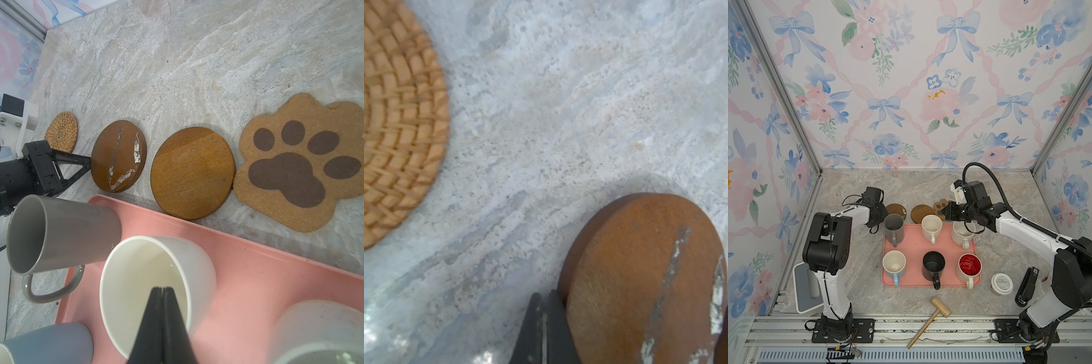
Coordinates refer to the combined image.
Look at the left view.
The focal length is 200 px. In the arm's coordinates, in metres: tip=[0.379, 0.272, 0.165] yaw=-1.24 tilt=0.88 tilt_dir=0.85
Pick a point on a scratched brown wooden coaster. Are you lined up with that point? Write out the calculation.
Scratched brown wooden coaster: at (118, 155)
Spot straight below the gripper: (230, 266)
Gap right in the image ≈ -0.154 m
Gap up in the image ≈ 0.144 m
Image right, in the arm's axes = (cos(yaw), sin(yaw)) = (cos(-1.24), sin(-1.24)) = (0.325, -0.946)
Image up, in the arm's axes = (-sin(yaw), cos(yaw)) = (0.946, 0.325)
Move = gap right × image right + gap up × image up = -0.154 × (0.325, -0.946) + 0.144 × (0.946, 0.325) = (0.086, 0.192) m
Target = tip + move = (0.379, 0.272) + (0.086, 0.192) = (0.465, 0.464) m
Length of the move = √(0.086² + 0.192²) = 0.210 m
Lined up (within 0.02 m)? 0.210 ≥ 0.02, so no
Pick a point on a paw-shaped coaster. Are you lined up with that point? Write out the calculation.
Paw-shaped coaster: at (308, 164)
Spot straight below the gripper: (230, 266)
Gap right in the image ≈ 0.082 m
Gap up in the image ≈ 0.088 m
Image right, in the arm's axes = (cos(yaw), sin(yaw)) = (cos(-1.24), sin(-1.24)) = (0.325, -0.946)
Image up, in the arm's axes = (-sin(yaw), cos(yaw)) = (0.946, 0.325)
Move = gap right × image right + gap up × image up = 0.082 × (0.325, -0.946) + 0.088 × (0.946, 0.325) = (0.110, -0.049) m
Target = tip + move = (0.379, 0.272) + (0.110, -0.049) = (0.489, 0.223) m
Length of the move = √(0.110² + (-0.049)²) = 0.120 m
Lined up (within 0.02 m)? 0.120 ≥ 0.02, so no
